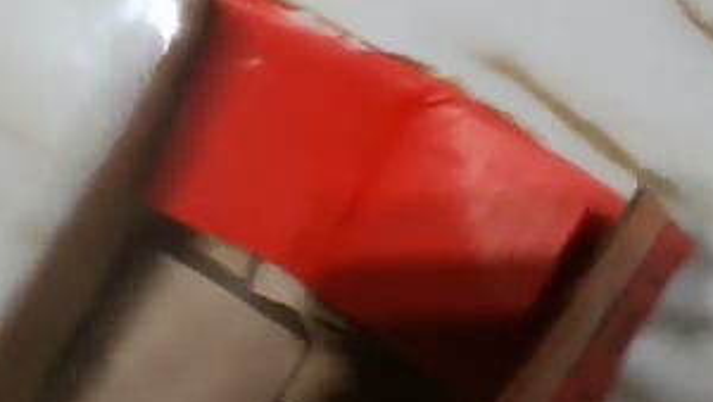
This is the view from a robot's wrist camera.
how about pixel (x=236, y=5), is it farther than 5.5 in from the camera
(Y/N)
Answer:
Y.
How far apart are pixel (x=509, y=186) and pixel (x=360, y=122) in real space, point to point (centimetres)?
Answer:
About 3.8 cm.
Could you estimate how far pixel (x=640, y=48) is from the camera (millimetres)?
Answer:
About 398 mm.
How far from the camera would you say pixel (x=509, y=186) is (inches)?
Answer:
About 9.7 in.
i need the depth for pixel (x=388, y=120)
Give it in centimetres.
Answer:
About 25.1 cm.
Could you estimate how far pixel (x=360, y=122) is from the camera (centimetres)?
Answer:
About 25.1 cm.
